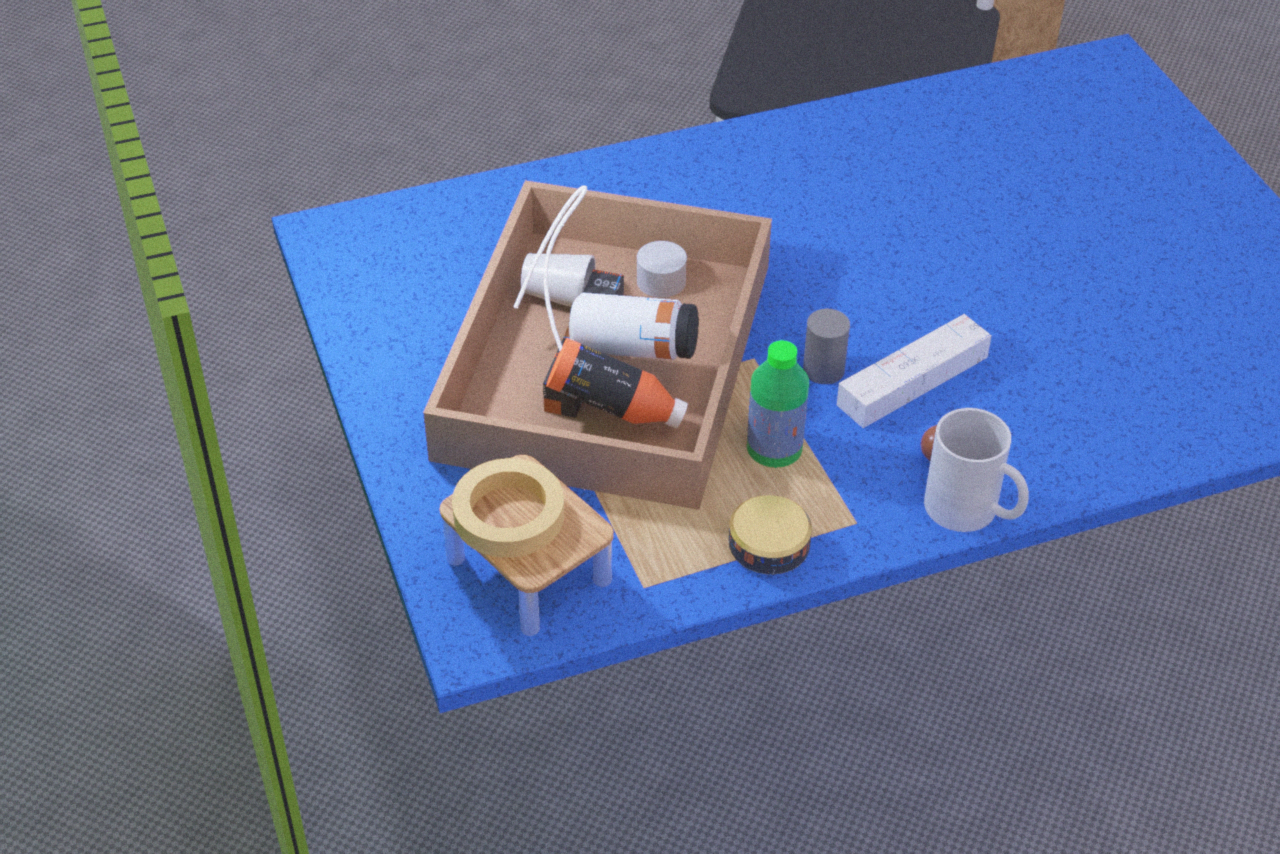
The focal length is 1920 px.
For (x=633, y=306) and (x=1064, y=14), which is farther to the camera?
(x=1064, y=14)

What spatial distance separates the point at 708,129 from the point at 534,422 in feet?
1.879

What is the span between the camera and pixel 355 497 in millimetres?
3138

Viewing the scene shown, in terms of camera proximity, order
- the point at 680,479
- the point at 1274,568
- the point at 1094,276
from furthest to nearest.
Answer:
the point at 1274,568 > the point at 1094,276 > the point at 680,479

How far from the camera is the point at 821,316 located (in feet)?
7.001

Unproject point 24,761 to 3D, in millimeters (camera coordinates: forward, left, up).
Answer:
(2778, 893, -485)

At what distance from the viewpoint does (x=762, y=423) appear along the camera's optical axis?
6.660ft

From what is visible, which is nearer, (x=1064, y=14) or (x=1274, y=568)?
(x=1274, y=568)

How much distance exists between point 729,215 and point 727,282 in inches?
3.19

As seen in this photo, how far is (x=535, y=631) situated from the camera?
191.0 centimetres

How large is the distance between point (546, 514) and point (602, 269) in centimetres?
48.8

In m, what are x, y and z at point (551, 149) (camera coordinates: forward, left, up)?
(3.779, 0.175, 0.547)

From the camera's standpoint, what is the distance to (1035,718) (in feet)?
9.324

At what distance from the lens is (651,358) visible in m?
2.184

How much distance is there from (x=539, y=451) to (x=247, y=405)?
1.384 m

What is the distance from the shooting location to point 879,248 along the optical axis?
2.325 metres

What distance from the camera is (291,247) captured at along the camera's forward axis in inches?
91.32

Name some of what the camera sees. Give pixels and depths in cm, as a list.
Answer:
- jar [635,326]: 206.4 cm
- cylinder [661,269]: 223.3 cm
